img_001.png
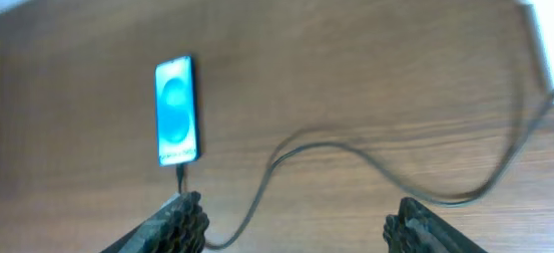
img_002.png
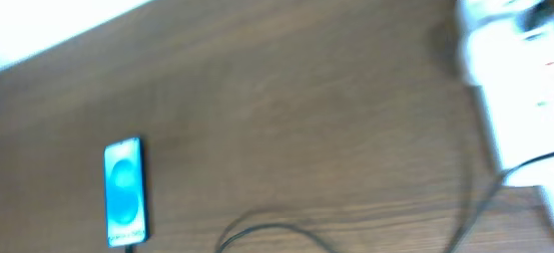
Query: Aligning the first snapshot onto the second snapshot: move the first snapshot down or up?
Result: down
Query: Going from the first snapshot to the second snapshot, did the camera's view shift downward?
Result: no
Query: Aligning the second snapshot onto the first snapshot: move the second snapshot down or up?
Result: up
